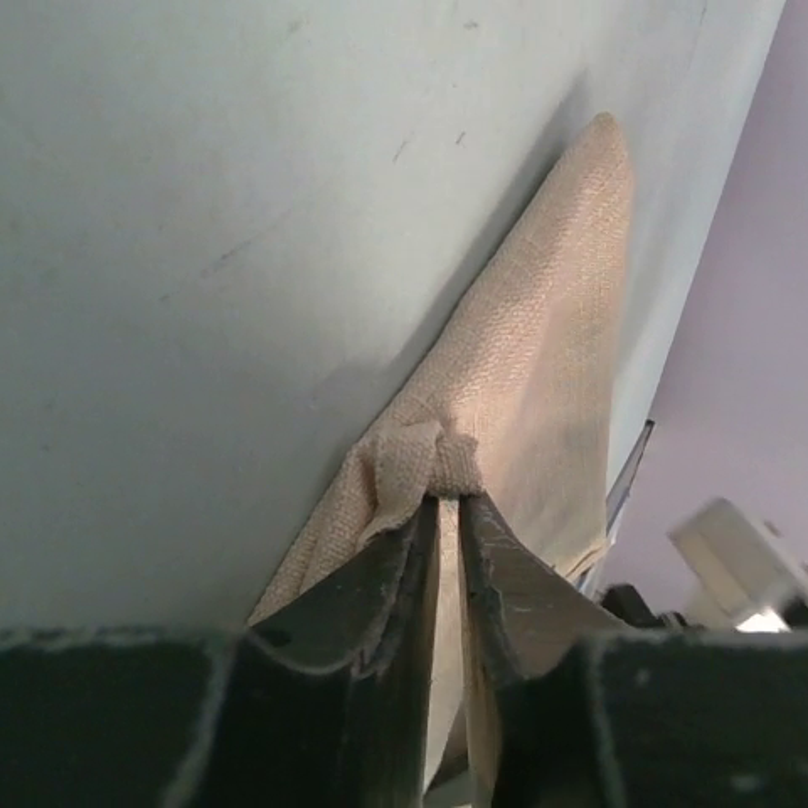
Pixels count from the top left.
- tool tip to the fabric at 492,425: 19mm.
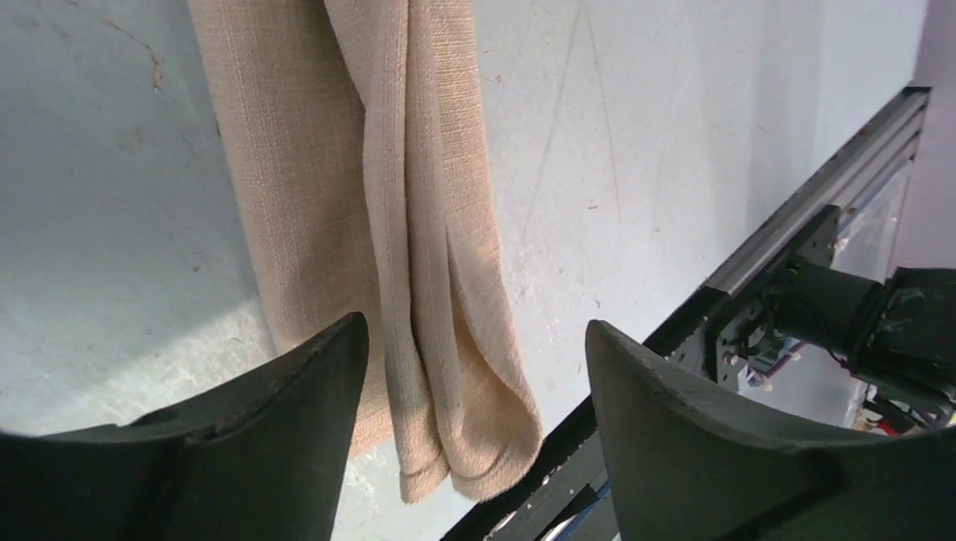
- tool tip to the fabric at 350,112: 78mm.
